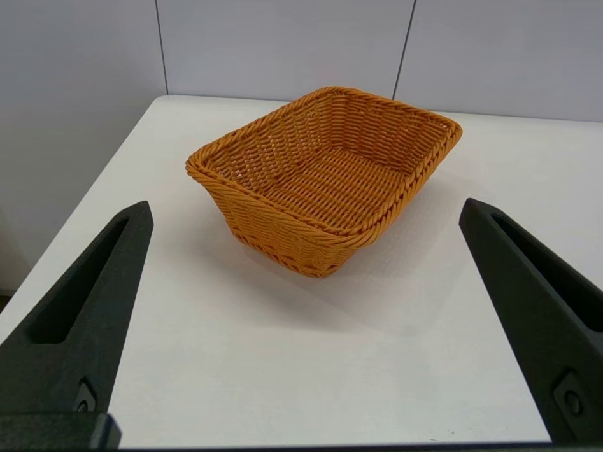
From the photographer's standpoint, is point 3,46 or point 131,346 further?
point 3,46

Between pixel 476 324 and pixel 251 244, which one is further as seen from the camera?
pixel 251 244

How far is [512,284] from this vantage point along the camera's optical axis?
0.326ft

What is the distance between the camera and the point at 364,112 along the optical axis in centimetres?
55.6

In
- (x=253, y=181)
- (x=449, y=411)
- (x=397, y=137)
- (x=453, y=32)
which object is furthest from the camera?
(x=453, y=32)

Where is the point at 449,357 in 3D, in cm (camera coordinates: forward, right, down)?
(34.8, 12.4, 11.0)

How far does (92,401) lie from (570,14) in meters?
0.827

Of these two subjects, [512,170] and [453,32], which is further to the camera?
[453,32]

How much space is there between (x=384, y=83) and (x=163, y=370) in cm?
60.0

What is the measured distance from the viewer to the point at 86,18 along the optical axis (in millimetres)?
648

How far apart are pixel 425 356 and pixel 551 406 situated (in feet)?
0.900

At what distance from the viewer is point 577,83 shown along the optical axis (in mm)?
727

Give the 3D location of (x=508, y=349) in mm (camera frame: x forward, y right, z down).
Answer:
(359, 178, 106)

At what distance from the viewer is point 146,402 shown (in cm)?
28.9

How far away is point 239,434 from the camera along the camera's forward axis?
280 millimetres

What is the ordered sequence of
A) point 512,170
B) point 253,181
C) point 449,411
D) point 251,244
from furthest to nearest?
1. point 512,170
2. point 253,181
3. point 251,244
4. point 449,411

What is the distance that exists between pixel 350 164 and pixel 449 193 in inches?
5.31

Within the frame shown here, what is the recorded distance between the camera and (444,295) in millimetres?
401

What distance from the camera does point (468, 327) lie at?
374mm

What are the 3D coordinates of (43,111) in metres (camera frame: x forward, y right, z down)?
(0.748, -0.486, -0.217)

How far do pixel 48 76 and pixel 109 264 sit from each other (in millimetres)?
789

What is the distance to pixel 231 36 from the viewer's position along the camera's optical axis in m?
0.668

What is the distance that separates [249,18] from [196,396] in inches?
22.73
